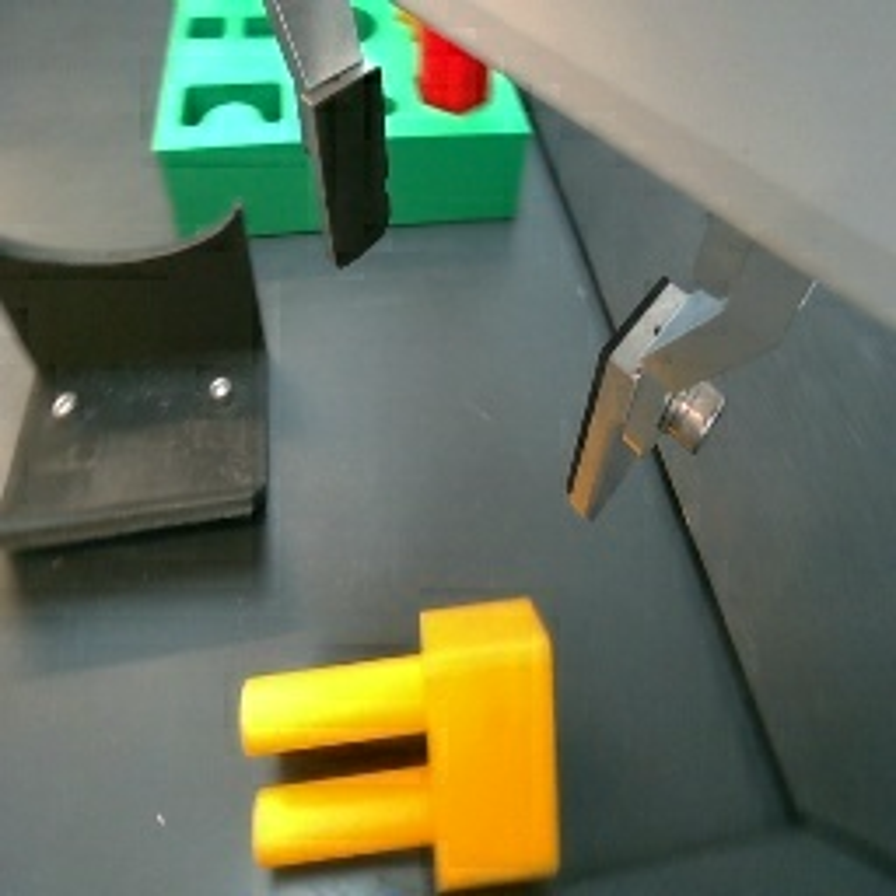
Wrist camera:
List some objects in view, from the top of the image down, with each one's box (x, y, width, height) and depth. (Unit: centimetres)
green block with holes: [154, 0, 378, 234], 32.5 cm
red plastic peg: [420, 28, 70, 84], 34.2 cm
black curved bracket: [0, 214, 266, 336], 28.5 cm
yellow two-pronged plug: [242, 598, 318, 291], 17.0 cm

